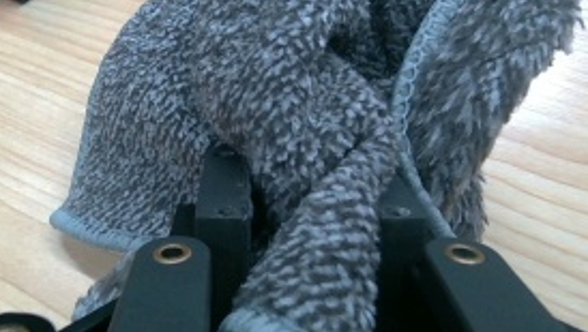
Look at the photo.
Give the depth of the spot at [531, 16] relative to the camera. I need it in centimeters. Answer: roughly 8.5 centimeters
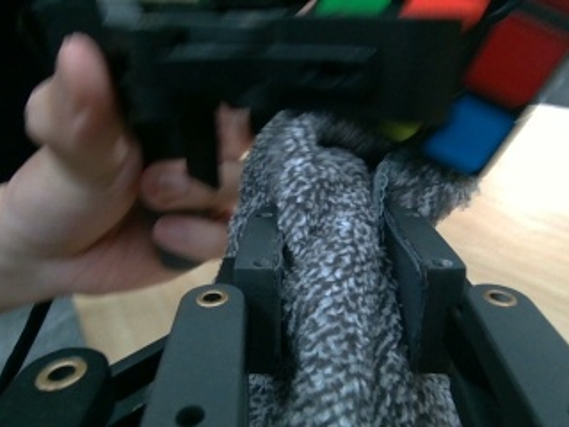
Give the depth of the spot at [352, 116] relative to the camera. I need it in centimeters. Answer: roughly 8.9 centimeters
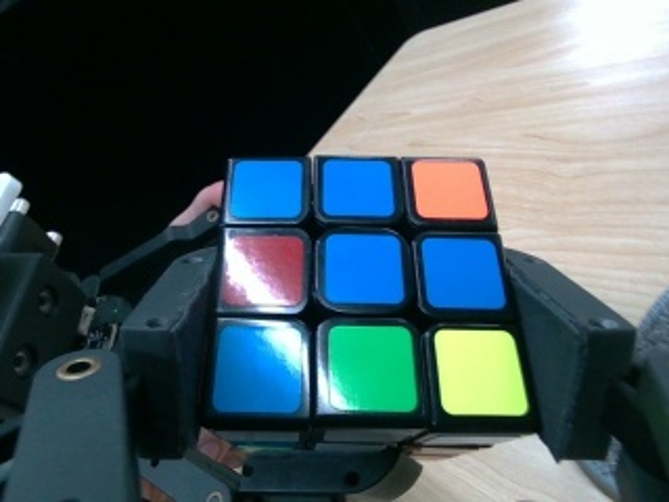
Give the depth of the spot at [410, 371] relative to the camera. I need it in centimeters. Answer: roughly 7.7 centimeters
